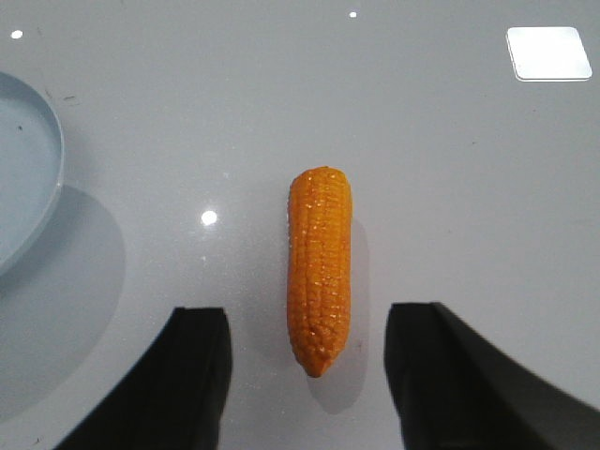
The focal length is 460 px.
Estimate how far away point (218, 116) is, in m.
0.40
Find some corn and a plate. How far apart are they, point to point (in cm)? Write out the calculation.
Corn: pixel (320, 205), depth ≈ 29.6 cm
Plate: pixel (32, 141), depth ≈ 37.8 cm
Offset across the image ≈ 23.6 cm
Depth offset = 37.8 − 29.6 = 8.2 cm
Total distance = √(offset across the image² + depth offset²) = √(23.6² + 8.2²) = 25.0 cm
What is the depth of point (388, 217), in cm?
34.0
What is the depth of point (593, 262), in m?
0.32
